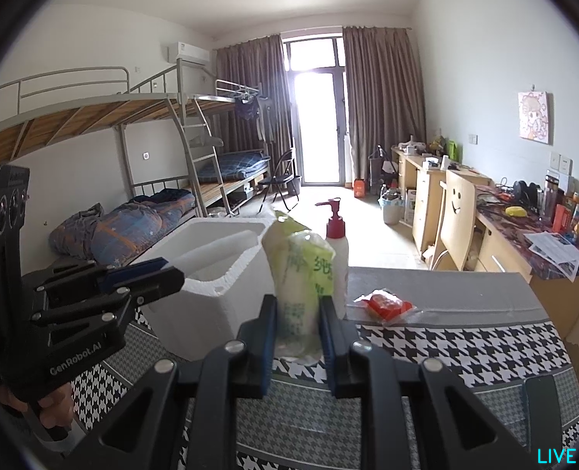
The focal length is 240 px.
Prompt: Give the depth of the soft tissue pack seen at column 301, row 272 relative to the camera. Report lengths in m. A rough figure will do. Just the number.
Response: 0.1

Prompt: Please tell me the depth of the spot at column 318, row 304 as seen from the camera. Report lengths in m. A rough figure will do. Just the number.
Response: 0.1

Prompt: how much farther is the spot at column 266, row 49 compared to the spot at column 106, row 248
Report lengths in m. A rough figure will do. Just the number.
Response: 1.6

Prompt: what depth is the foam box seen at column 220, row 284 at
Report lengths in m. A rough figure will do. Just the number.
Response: 0.2

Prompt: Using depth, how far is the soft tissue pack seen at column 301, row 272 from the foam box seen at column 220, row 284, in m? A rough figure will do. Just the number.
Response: 0.1

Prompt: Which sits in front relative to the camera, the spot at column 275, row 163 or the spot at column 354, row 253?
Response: spot at column 354, row 253

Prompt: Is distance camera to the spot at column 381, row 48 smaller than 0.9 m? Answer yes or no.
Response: No

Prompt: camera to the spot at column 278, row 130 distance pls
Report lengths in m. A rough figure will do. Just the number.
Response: 3.1

